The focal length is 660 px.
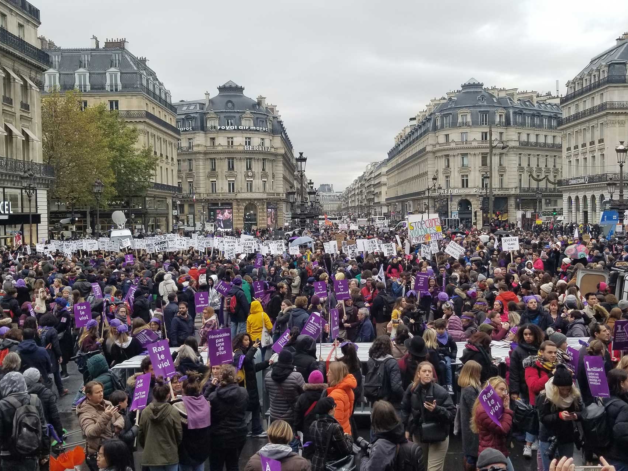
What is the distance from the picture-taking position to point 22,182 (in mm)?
35219

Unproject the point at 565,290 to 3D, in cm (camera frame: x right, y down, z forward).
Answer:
(518, 113, 1359)

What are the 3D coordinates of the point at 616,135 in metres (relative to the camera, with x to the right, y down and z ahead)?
(25.93, -8.60, 56.49)

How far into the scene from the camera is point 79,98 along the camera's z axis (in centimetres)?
4828

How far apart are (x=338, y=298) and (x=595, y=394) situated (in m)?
6.23

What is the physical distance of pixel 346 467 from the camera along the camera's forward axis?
602 cm

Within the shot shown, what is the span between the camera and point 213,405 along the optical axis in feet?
22.4

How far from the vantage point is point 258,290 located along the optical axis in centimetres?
1544

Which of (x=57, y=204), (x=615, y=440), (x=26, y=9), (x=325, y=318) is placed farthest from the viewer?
(x=57, y=204)

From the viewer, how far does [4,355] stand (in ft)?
30.3

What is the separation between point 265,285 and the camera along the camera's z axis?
16.2 metres

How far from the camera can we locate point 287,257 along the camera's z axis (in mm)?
24092

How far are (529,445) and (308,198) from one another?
25.8 m

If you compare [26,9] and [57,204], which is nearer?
[26,9]

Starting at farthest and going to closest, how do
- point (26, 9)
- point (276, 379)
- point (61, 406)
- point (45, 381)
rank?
point (26, 9)
point (61, 406)
point (45, 381)
point (276, 379)

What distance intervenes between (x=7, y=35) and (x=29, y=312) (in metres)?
26.7

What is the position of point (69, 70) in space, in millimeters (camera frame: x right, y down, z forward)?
(-22273, -15041, 59956)

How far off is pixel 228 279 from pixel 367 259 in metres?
6.27

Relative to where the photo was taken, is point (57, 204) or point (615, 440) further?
point (57, 204)

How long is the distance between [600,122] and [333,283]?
51714 mm

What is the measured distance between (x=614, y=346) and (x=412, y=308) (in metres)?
4.14

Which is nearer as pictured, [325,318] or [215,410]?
[215,410]

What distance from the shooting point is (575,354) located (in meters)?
8.36
